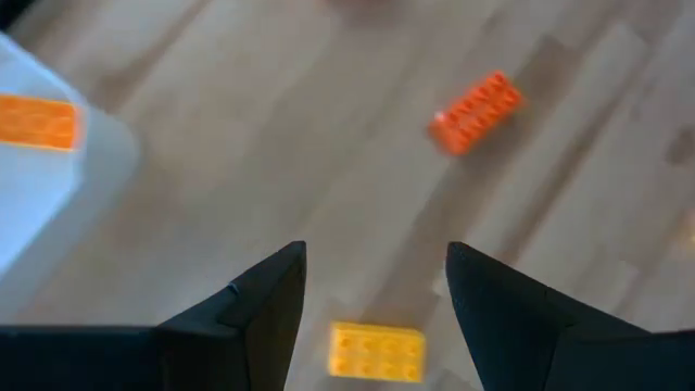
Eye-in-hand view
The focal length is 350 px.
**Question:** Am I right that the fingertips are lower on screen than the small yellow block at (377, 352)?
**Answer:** No.

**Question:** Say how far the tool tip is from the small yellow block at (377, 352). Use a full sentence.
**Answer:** The small yellow block at (377, 352) lies roughly 0.157 m from the fingertips.

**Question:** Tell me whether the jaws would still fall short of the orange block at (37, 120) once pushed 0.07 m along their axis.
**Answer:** Yes

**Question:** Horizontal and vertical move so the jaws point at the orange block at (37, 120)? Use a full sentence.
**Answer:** The horizontal and vertical correction to target the orange block at (37, 120) is 0.214 m to the left and 0.026 m up.

